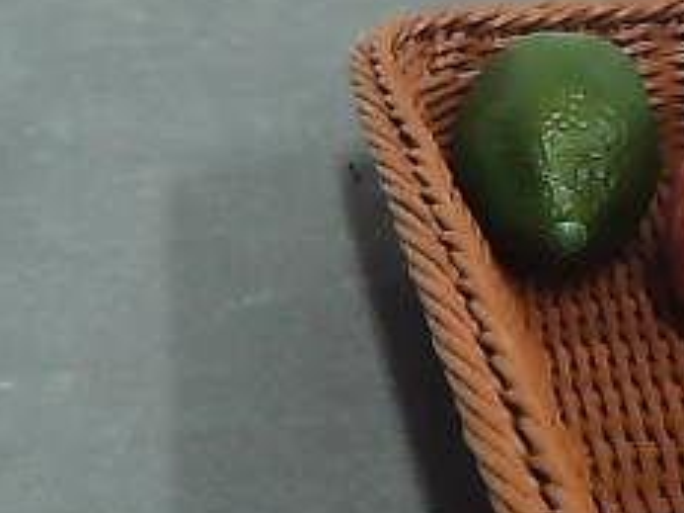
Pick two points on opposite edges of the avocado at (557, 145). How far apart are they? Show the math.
True span ≈ 6.8 cm
Edges: (506, 48), (615, 252)
Apparent span = √((615 − 506)² + (252 − 48)²) = 231 px
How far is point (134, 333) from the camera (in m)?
0.392
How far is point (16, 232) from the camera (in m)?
0.450
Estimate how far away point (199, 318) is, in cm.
39.8
